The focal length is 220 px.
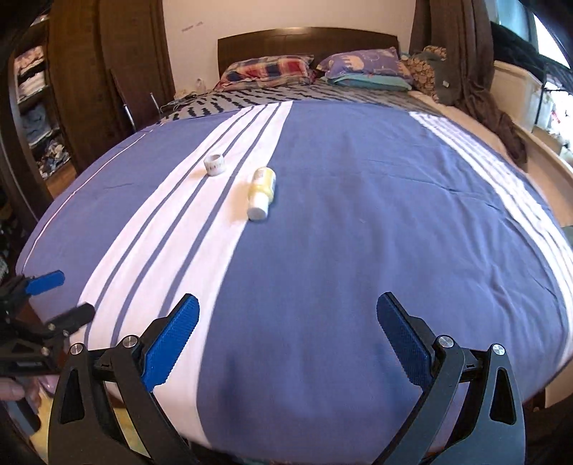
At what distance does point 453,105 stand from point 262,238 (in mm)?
1466

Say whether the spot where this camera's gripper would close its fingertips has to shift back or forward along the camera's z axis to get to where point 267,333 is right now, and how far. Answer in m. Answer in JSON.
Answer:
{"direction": "forward", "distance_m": 0.022}

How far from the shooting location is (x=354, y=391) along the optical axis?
0.384 feet

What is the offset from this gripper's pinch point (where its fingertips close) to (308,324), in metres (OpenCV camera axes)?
(0.015, 0.029, 0.024)

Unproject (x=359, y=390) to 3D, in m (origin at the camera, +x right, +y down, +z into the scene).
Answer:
(0.050, 0.105, 0.116)

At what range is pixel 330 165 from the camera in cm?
32.9

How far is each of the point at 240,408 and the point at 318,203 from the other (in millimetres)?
222

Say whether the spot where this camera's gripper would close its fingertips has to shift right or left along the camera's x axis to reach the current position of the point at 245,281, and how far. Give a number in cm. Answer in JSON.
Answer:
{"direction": "left", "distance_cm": 3.6}

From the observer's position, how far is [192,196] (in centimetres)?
30.1

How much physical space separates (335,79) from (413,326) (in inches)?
58.34

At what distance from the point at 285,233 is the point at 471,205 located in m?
0.292

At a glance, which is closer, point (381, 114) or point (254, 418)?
point (254, 418)

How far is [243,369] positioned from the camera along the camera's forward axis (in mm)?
133

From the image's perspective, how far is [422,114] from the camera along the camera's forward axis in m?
0.676

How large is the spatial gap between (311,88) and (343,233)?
117.9 cm

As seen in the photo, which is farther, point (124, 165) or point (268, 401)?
point (124, 165)

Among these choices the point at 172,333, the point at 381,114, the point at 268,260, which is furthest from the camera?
the point at 381,114

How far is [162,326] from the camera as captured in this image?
2.97 inches

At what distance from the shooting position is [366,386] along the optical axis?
11.7 cm

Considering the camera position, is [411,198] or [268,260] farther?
[411,198]

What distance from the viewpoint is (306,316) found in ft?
0.519

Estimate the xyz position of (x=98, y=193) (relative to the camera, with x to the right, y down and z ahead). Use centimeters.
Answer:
(-44.6, -9.9, 37.6)

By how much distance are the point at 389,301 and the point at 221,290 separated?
0.135m

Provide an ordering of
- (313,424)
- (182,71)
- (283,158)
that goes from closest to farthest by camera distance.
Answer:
(313,424)
(283,158)
(182,71)

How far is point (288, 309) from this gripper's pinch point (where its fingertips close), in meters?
0.040

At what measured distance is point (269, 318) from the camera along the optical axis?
159 mm

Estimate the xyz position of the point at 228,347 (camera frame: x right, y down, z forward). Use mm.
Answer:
(-42, 83, 144)
